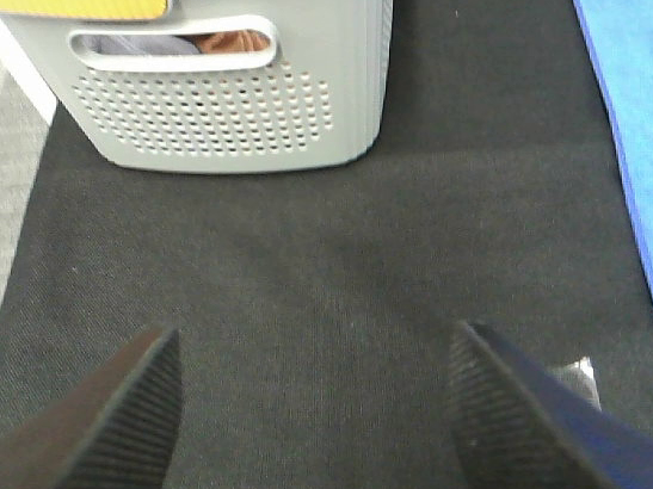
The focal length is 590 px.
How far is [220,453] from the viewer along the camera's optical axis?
0.357 meters

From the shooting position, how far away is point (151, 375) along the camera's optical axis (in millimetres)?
100

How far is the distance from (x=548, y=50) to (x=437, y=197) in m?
0.173

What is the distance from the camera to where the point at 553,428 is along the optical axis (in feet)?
0.268

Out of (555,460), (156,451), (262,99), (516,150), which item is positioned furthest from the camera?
(516,150)

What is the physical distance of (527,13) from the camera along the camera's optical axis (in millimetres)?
510

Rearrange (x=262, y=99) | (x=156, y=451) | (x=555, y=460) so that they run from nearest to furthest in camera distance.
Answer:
1. (x=555, y=460)
2. (x=156, y=451)
3. (x=262, y=99)

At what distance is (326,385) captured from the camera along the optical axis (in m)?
0.370

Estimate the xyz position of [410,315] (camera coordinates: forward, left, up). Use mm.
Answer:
(388, -54, -46)

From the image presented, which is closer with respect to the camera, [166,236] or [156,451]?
[156,451]

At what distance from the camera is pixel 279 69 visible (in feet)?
1.117

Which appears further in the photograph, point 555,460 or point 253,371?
point 253,371

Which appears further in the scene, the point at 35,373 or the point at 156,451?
the point at 35,373

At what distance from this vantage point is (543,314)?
0.381 metres

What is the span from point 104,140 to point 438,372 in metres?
0.283

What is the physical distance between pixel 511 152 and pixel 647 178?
0.092 meters

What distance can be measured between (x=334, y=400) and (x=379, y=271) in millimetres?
91

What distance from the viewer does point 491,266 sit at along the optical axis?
39.9cm

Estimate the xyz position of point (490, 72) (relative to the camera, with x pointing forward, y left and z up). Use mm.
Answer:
(482, -134, 142)

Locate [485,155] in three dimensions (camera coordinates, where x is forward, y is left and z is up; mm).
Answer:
(443, -119, 67)

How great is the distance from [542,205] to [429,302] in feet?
0.362

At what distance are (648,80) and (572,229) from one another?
6.09 inches

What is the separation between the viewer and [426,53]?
49.9 cm
